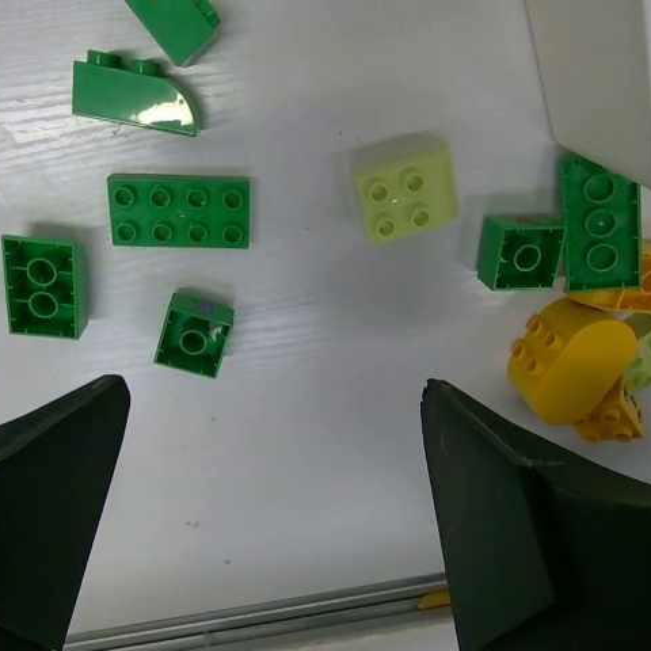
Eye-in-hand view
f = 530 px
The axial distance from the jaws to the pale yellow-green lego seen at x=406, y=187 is 4.4 inches.
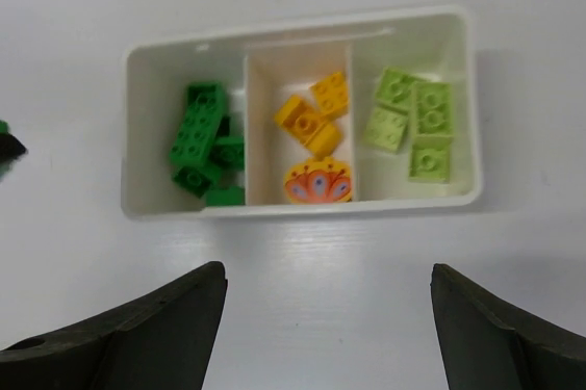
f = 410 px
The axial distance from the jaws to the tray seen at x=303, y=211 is 4.3 inches.
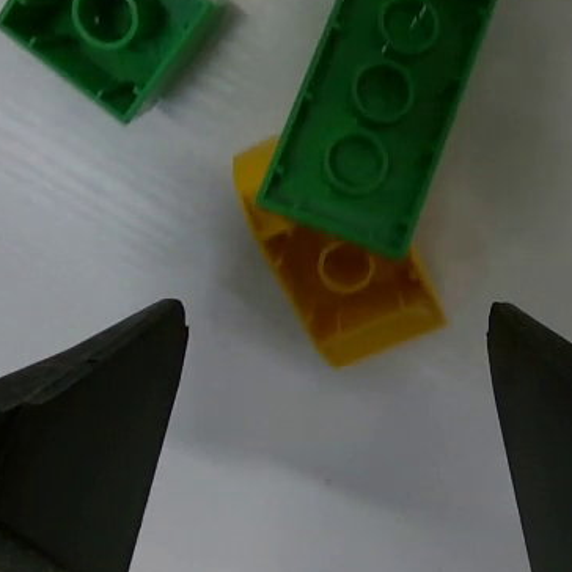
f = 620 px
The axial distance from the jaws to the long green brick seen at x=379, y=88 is 0.9 inches.
